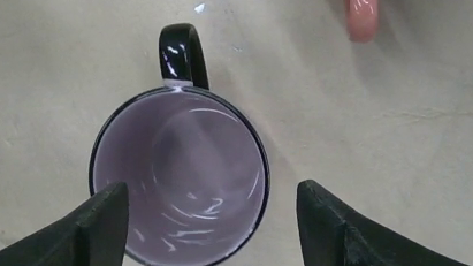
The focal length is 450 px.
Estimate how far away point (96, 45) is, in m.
0.310
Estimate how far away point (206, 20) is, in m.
0.296
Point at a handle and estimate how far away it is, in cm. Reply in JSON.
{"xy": [180, 48], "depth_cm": 22.2}
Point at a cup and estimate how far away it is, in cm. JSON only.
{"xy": [188, 154], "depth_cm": 29.1}
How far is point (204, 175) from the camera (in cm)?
29.2
